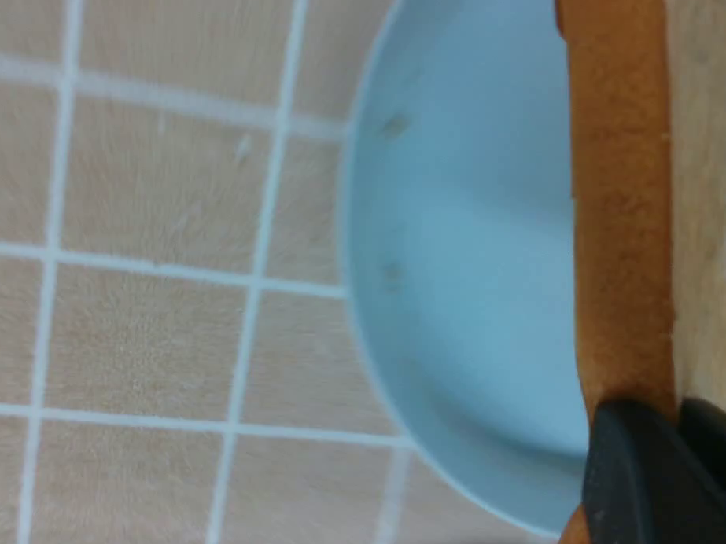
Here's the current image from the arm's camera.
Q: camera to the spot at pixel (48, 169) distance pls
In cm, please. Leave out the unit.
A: 16.0
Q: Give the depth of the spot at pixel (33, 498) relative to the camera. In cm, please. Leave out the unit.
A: 17.7
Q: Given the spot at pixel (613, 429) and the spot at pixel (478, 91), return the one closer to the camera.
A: spot at pixel (613, 429)
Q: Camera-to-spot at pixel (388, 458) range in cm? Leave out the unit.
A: 19.2
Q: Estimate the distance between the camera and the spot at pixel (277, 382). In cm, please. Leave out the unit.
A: 18.2
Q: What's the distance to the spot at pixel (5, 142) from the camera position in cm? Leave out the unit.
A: 15.7
